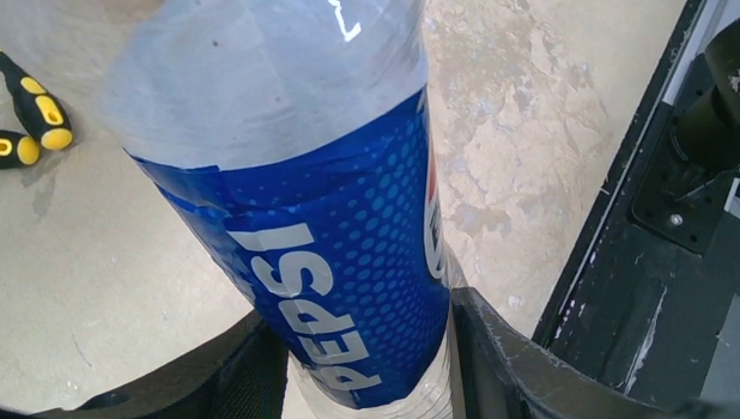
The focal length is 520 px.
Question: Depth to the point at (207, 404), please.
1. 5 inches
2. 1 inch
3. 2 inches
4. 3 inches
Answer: 4

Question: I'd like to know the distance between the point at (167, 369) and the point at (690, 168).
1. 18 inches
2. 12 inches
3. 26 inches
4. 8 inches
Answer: 1

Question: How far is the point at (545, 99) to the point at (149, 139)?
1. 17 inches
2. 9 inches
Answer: 1

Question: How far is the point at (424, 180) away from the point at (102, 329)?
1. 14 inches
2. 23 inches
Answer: 1

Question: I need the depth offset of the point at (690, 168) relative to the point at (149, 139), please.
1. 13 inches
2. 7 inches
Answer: 1

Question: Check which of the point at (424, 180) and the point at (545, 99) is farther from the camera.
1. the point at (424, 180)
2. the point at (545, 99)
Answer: 2

